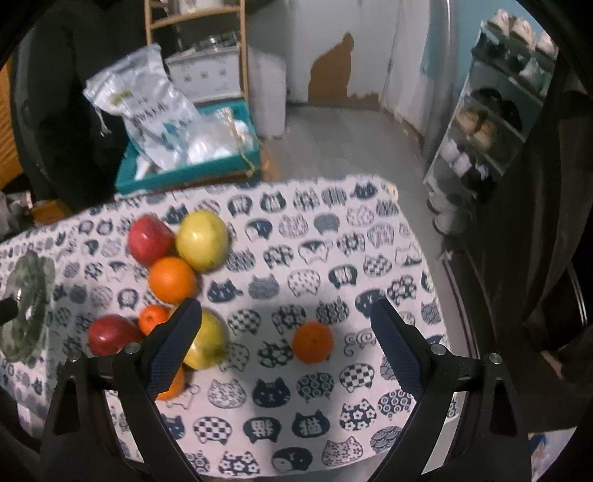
The teal box near (193, 174): less than 30 inches from camera? True or false?
true

depth of pixel (217, 129)
Looks like 18.1 inches.

Work out how far pixel (173, 86) is from the camera's viewpoint.
Depth: 18.3 inches.

How far off is pixel (305, 122) from whoever took this picture?
About 49.8 inches.

What is the depth value of pixel (269, 317)?
That's 10.7 inches.

